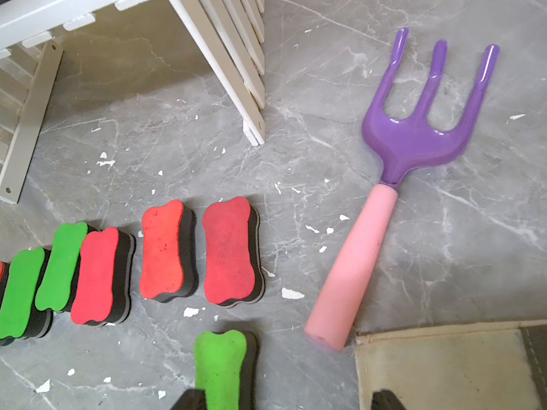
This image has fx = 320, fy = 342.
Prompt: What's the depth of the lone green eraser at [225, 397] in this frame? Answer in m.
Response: The estimated depth of the lone green eraser at [225, 397] from the camera is 0.187 m.

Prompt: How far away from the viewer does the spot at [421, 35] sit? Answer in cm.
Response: The spot at [421, 35] appears at a camera distance of 26.6 cm.

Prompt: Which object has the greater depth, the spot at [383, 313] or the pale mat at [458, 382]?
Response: Given the spot at [383, 313] and the pale mat at [458, 382], the farther one from the lens is the spot at [383, 313].

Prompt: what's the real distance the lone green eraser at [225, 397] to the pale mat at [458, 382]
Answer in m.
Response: The segment joining the lone green eraser at [225, 397] and the pale mat at [458, 382] has a length of 0.131 m.

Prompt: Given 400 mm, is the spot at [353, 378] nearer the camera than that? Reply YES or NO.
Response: YES

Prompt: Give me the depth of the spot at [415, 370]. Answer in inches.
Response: The distance between the lens and the spot at [415, 370] is 6.9 in.

